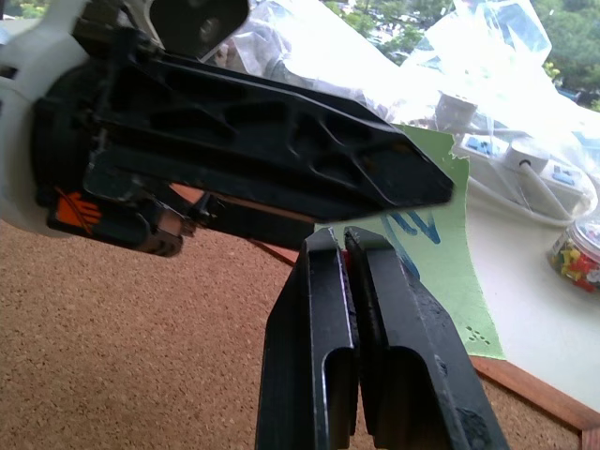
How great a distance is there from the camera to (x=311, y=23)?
0.445 meters

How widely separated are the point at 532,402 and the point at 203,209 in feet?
0.671

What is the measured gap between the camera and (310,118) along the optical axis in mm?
80

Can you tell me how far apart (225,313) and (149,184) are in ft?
0.468

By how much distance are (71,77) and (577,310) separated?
34.9 cm

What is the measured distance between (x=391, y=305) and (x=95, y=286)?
20.5 centimetres

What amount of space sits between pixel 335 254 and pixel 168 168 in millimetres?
43

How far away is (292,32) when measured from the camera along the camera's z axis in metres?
0.450

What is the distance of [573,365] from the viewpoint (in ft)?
0.773

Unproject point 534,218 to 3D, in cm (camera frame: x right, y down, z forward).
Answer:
(24.5, -0.5, 37.5)

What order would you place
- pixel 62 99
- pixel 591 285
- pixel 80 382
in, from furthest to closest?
pixel 591 285 > pixel 80 382 > pixel 62 99

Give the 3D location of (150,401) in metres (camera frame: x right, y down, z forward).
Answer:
(-0.068, 0.083, 0.171)

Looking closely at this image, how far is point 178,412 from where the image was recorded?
0.170 meters

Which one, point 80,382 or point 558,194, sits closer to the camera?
point 80,382

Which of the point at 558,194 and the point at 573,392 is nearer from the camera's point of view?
the point at 573,392

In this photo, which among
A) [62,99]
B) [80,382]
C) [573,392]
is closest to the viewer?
[62,99]

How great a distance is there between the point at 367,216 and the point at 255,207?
2.5 centimetres

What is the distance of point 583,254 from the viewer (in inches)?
11.93

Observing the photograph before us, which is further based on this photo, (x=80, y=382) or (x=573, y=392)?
(x=573, y=392)

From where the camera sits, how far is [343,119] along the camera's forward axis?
0.081 meters

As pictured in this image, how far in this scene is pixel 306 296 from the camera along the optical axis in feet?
0.220

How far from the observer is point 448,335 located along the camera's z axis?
62mm

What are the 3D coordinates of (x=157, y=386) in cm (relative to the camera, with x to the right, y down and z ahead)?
(-6.7, 7.9, 17.7)
